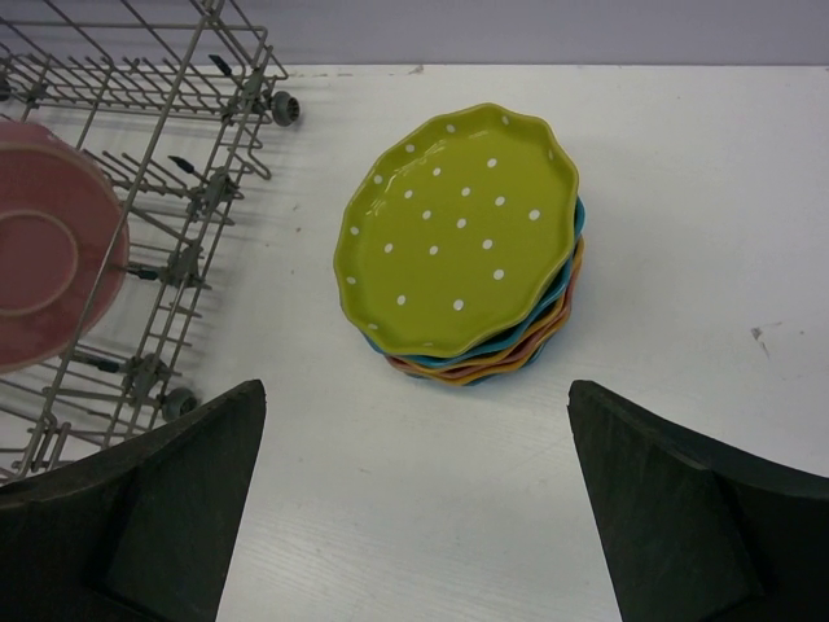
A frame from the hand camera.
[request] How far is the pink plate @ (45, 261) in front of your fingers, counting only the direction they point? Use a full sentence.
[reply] Looking down the gripper's axis, the fingertips are behind the pink plate @ (45, 261) by 18.3 centimeters.
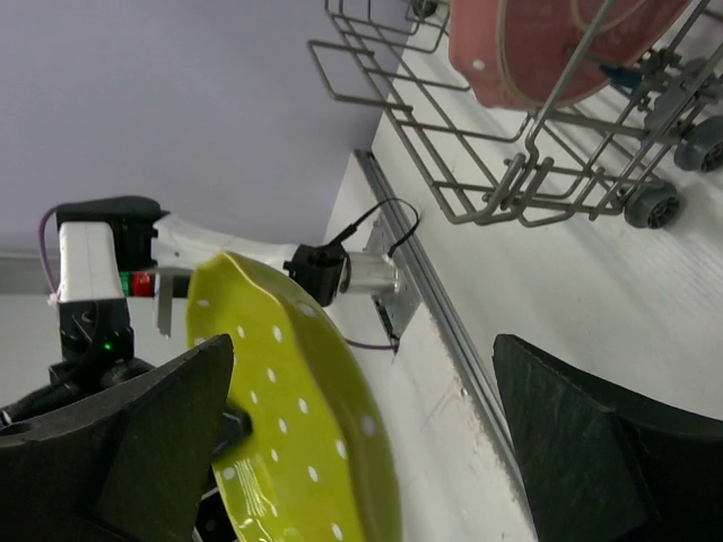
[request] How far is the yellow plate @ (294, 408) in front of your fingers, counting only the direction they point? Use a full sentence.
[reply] Looking down the gripper's axis, the fingertips are behind the yellow plate @ (294, 408) by 2.3 centimeters.
